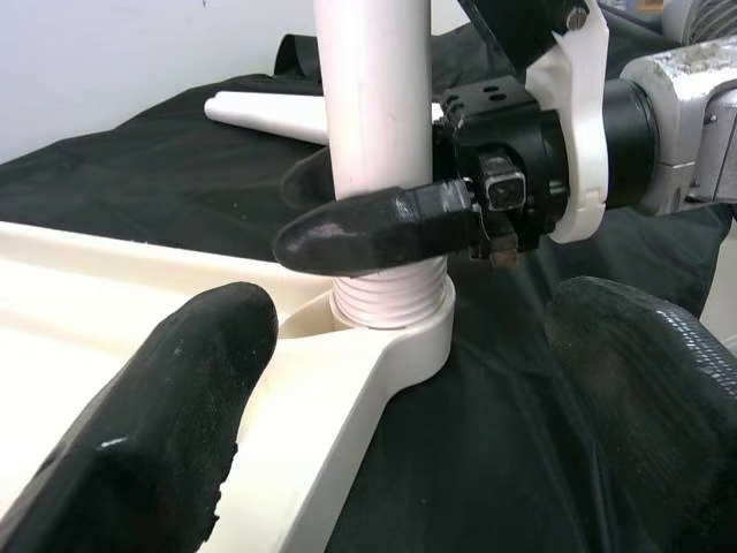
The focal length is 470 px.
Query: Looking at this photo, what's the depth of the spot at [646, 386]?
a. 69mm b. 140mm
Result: a
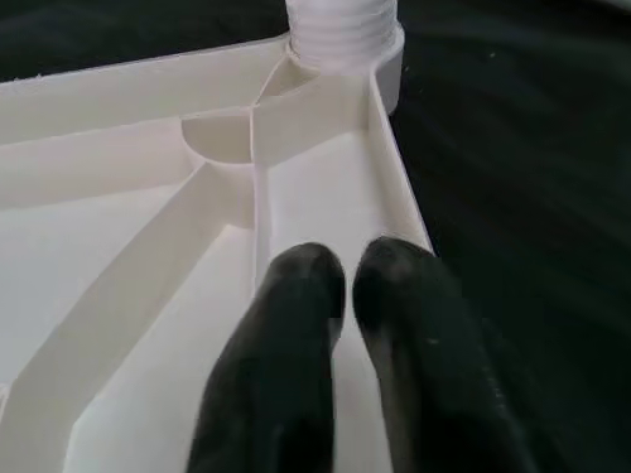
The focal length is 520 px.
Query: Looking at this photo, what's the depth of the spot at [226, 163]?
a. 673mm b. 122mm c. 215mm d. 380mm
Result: c
